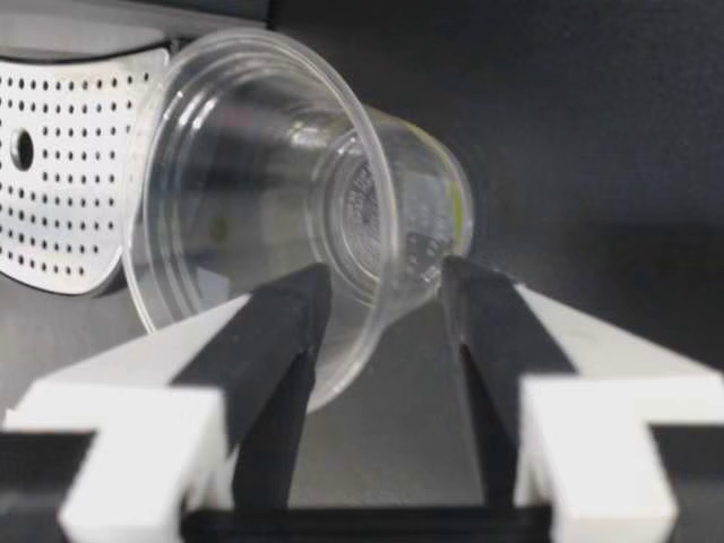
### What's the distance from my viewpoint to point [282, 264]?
22 centimeters

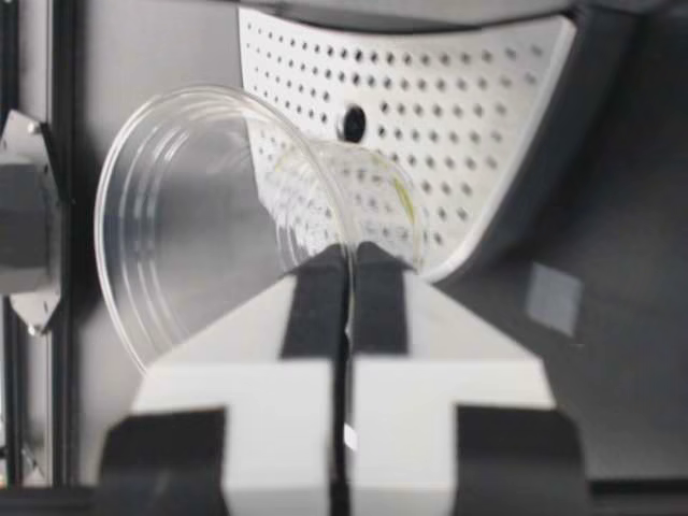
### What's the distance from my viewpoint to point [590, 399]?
23 centimeters

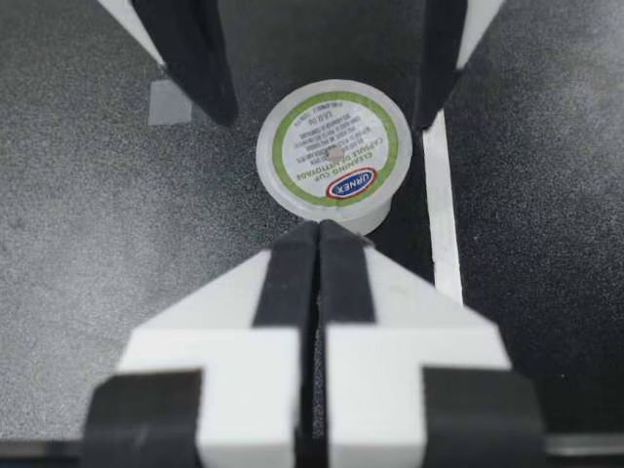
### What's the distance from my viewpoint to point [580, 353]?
21 centimeters

